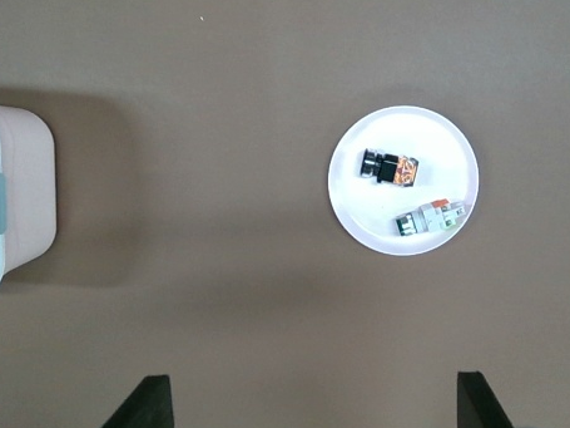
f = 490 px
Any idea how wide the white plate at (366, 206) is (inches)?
7.3 in
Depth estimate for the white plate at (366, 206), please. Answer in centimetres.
61.6 cm
